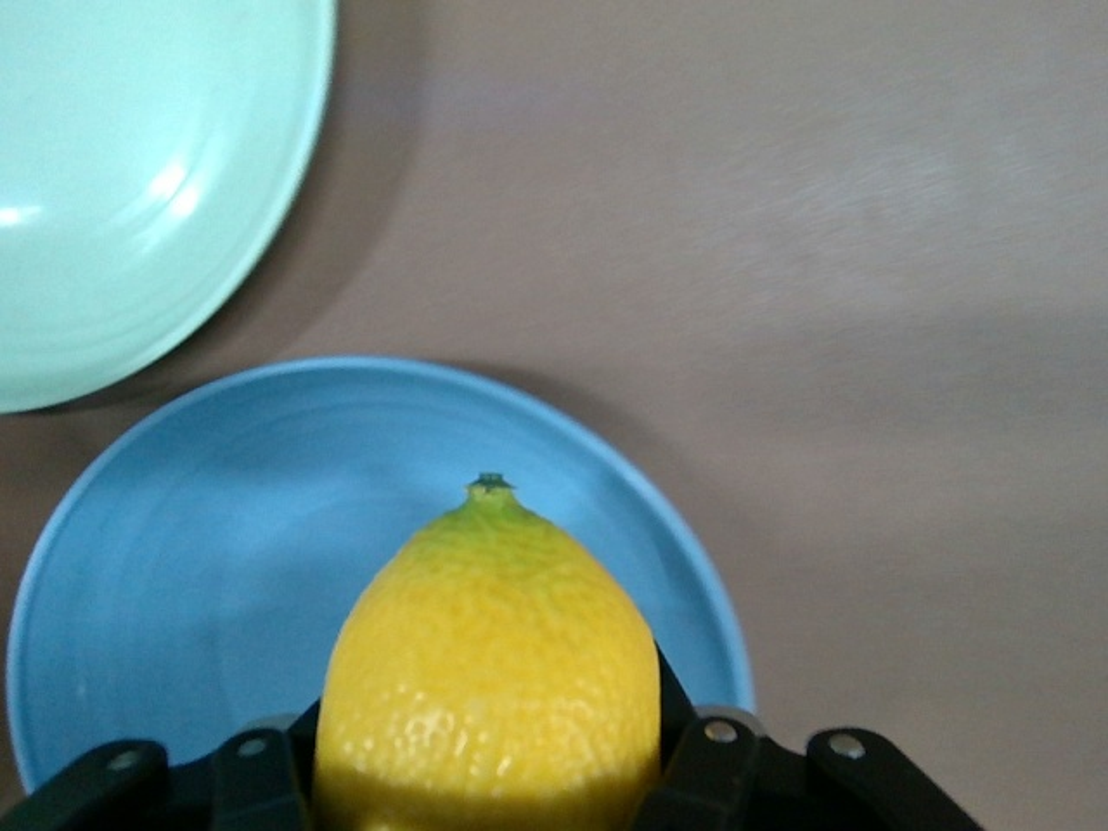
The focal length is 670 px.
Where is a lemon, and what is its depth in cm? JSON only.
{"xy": [490, 700], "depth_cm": 9.5}
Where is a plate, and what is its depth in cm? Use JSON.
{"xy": [160, 120], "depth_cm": 18.3}
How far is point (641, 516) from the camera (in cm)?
18.6
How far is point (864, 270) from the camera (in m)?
0.18
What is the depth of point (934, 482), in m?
0.18
